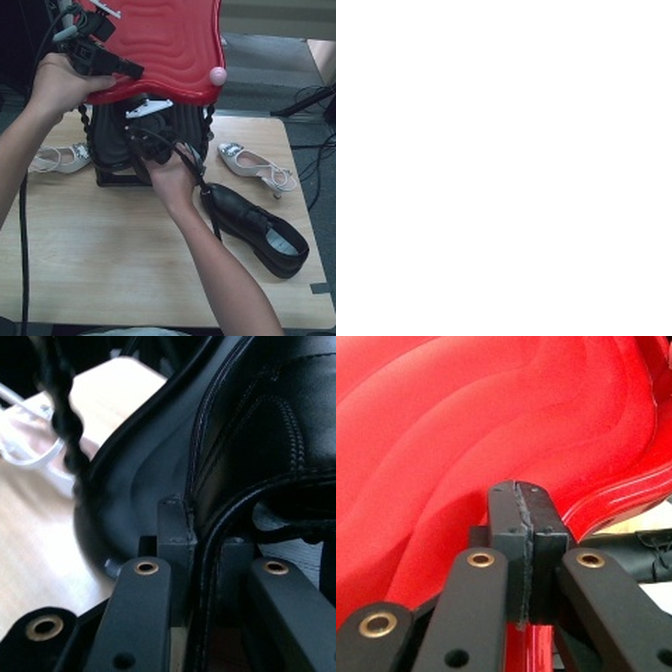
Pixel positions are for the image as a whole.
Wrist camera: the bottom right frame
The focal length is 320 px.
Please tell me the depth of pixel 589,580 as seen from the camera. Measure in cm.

6.7 centimetres.

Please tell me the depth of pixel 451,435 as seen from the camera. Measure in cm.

12.0 centimetres.

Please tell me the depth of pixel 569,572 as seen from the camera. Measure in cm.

7.1 centimetres.

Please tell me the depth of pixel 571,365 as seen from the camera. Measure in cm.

15.1 centimetres.

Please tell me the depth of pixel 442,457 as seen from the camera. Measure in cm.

11.7 centimetres.

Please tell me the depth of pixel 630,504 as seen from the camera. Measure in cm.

13.5 centimetres.

